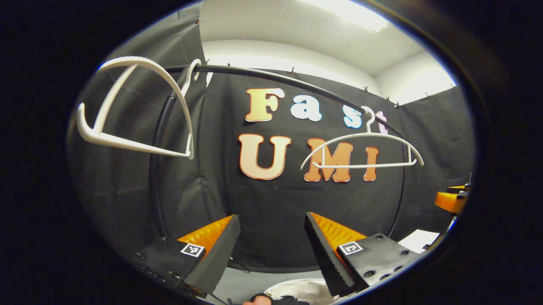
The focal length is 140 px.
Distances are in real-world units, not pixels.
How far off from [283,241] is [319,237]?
896 mm

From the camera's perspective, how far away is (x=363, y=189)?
78.8 cm

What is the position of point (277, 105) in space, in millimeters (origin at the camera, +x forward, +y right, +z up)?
(863, 42, 380)

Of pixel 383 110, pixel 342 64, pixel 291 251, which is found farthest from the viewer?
pixel 342 64

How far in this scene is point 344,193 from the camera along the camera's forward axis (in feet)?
2.58

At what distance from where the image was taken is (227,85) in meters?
0.86

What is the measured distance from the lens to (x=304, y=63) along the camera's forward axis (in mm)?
1227

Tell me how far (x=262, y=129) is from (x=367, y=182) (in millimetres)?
864

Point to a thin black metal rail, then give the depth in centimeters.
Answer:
[271, 76], 22.1 centimeters

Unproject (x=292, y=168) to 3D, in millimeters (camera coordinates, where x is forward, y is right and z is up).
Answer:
(822, 133, -96)

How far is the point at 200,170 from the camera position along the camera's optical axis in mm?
762

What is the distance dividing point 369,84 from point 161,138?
240.3 centimetres

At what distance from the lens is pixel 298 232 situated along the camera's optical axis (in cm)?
75.9

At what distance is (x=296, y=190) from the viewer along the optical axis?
804 mm

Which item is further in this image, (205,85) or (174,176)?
(205,85)

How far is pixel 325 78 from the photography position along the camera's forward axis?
3.087 feet

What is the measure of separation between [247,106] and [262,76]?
67.9cm

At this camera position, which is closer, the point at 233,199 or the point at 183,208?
the point at 183,208
